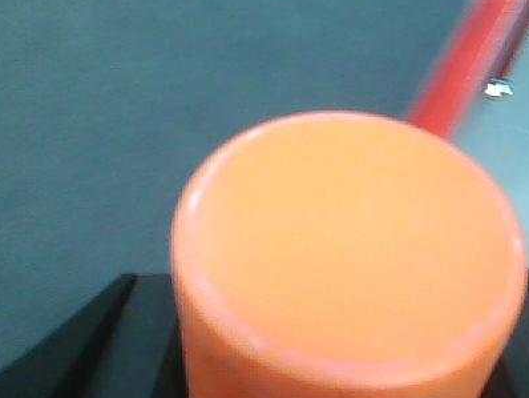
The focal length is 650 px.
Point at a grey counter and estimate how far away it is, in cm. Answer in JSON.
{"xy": [108, 75], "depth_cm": 53.0}
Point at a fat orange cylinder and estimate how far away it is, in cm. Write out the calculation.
Position in the image: (346, 236)
Edges: (176, 293), (524, 293)
Apparent size = 524 - 176 = 348 px
Actual size ~ 4.5 cm
Distance from the camera = focal length * actual size / apparent size = 650 * 4.5 / 348 = 8.4 cm
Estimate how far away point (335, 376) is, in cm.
7.5
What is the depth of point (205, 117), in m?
0.504
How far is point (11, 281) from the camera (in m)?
0.403
